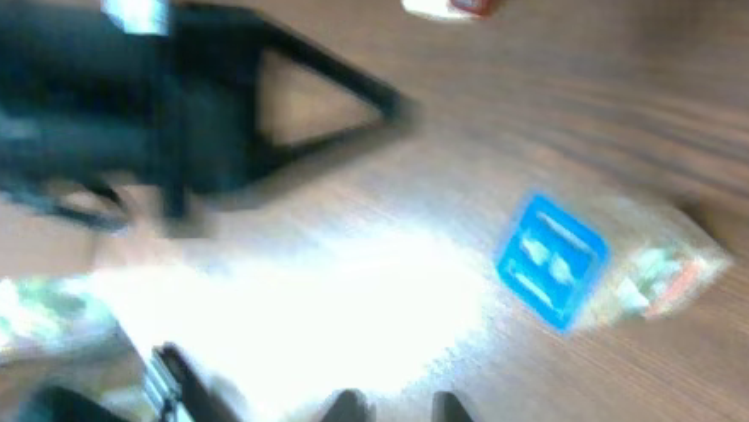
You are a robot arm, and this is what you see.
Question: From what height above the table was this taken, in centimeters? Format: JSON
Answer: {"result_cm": 23.2}

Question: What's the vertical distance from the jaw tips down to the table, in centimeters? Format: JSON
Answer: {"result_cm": 16.8}

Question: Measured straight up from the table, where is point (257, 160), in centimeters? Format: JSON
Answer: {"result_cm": 13.8}

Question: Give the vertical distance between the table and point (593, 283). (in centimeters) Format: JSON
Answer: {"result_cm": 9.0}

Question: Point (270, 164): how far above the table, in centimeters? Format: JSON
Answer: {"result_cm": 13.2}

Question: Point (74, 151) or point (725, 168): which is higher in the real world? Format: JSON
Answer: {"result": "point (74, 151)"}

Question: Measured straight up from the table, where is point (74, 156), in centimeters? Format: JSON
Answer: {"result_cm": 19.2}

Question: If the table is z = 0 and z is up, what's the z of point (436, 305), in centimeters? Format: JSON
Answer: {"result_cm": 0.0}

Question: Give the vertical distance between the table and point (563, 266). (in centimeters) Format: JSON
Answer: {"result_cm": 9.0}

